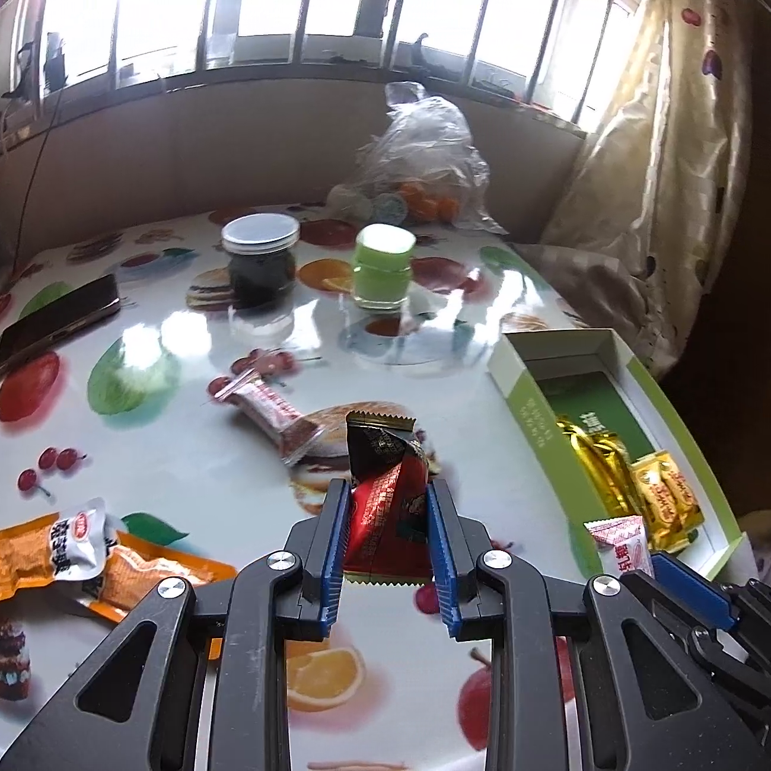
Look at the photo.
The green box at (592, 378) sits, compared with the phone at (95, 300), to the right in the photo.
compared to the phone at (95, 300), the green jar at (385, 247) is more to the right in this shot.
If the phone at (95, 300) were picked up and set down at the dark jar at (260, 242), it would have traveled across the image to the right.
The answer for where the green box at (592, 378) is vertically in the image relative to the green jar at (385, 247) is down.
